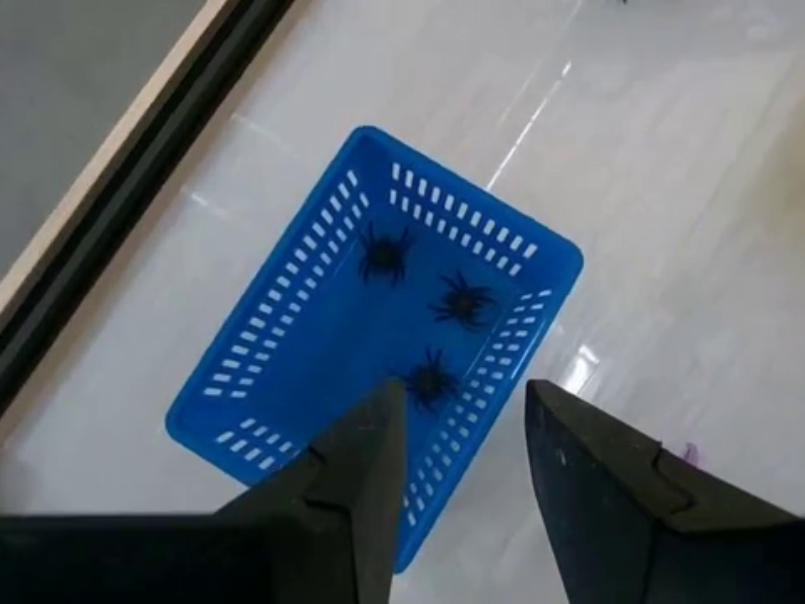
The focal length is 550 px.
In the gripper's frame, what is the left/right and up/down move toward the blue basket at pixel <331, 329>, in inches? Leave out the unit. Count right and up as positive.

[-2.2, -1.9]

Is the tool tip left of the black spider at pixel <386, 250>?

No

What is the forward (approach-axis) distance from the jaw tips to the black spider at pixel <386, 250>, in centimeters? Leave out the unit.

17.4

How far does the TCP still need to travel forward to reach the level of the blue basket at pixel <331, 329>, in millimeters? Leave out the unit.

157

